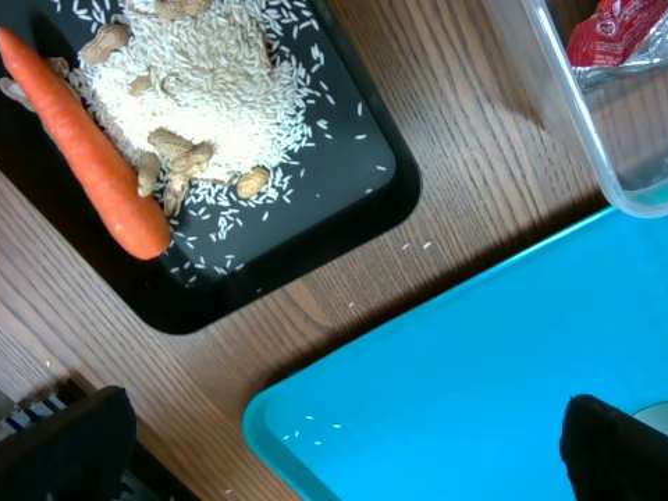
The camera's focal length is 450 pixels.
(1) how far is the surface at (139, 388) from the red wrapper seen at (619, 28) in real life
Solution: 38.2 cm
(2) how far is the orange carrot seen at (85, 146) from the black tray seen at (362, 166) in real life
Solution: 15.3 cm
(3) how far is the surface at (212, 462) from the surface at (351, 452) in real life
Solution: 12.2 cm
